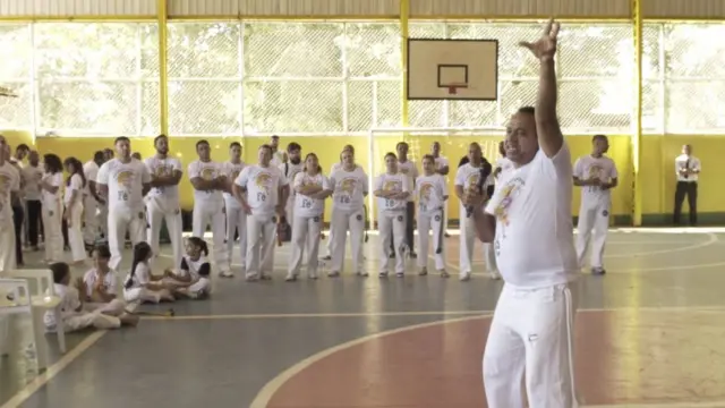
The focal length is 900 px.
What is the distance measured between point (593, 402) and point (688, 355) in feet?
6.64

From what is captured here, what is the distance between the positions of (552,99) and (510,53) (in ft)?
65.9

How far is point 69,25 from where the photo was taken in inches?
902

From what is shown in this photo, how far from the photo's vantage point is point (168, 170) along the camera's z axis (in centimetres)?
1394

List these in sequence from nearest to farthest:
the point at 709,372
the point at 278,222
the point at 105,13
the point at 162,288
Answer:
the point at 709,372 → the point at 162,288 → the point at 278,222 → the point at 105,13

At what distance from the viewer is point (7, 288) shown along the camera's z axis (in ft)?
26.5

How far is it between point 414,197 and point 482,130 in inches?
294

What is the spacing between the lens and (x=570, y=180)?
451 cm

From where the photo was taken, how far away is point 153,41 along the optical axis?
75.6ft

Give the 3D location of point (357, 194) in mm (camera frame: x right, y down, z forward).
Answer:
(-79, -148, 13898)

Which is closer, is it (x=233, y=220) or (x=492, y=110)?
(x=233, y=220)

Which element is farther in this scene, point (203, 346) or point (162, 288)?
point (162, 288)

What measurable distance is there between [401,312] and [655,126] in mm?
15745

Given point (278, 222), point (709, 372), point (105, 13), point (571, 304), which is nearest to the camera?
point (571, 304)

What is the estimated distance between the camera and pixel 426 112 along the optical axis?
23500 millimetres

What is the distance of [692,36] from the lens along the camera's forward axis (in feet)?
79.0

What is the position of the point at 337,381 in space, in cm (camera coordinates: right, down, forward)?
(-21, 144, 734)

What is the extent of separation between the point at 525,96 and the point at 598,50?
2426mm

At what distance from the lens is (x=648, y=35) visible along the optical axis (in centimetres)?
2398

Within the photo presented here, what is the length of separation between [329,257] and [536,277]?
1183 cm

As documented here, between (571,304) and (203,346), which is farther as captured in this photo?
(203,346)

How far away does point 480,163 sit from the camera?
13.1 m

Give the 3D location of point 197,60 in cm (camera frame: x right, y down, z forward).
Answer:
(-422, -367, 2309)
